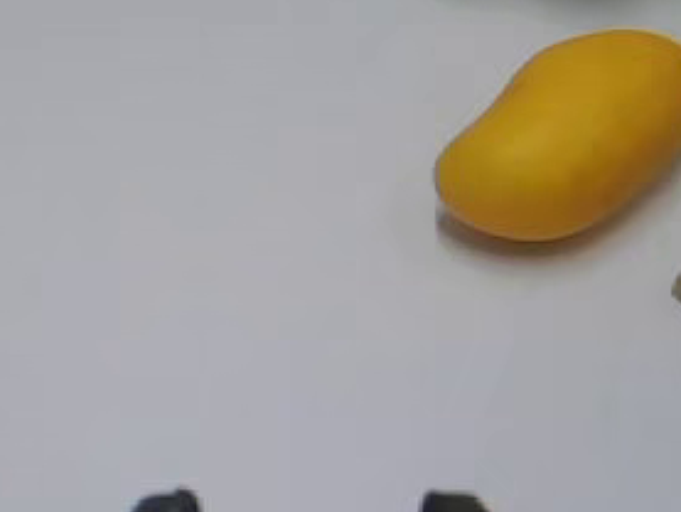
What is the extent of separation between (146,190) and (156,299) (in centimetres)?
5.7

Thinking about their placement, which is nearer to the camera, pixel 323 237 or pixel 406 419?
pixel 406 419

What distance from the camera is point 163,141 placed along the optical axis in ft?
1.64

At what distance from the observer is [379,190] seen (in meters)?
0.48

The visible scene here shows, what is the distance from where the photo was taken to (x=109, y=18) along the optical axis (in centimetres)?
55.3

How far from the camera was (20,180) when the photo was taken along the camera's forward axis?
48.3 centimetres

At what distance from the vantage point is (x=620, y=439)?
40.9 centimetres

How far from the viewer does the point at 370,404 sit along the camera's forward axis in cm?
41.5

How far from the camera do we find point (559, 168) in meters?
0.43

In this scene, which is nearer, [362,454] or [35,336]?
[362,454]

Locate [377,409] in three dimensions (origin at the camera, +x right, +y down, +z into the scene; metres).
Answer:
(0.012, 0.052, 0.413)

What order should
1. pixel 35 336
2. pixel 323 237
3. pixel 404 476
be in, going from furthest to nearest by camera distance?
pixel 323 237 → pixel 35 336 → pixel 404 476

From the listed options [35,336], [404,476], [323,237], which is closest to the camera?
[404,476]

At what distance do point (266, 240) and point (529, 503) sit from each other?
5.62 inches

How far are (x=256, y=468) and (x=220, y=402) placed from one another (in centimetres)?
3.0

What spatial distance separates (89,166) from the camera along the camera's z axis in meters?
0.49

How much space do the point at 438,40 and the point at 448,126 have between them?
5.7 cm

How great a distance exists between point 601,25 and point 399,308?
0.19 meters

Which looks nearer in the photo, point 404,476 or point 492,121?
point 404,476

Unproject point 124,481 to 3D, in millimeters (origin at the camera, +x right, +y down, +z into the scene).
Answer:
(-71, 74, 393)

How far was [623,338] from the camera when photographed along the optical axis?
1.432 feet

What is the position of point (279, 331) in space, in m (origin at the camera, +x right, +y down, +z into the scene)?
(-0.022, 0.027, 0.435)

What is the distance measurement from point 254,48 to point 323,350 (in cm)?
17.2
